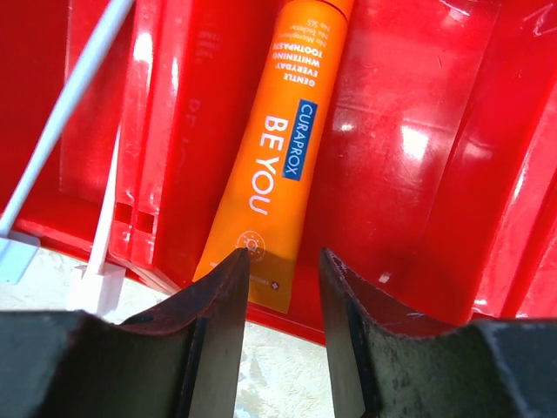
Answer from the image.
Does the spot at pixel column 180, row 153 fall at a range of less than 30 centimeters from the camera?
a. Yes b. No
a
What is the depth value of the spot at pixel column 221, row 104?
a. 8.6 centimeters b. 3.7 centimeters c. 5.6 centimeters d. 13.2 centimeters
d
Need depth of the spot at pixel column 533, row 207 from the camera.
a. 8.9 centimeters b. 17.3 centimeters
a
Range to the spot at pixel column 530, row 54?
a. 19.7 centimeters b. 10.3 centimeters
b
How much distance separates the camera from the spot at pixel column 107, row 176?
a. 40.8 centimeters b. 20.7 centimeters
b
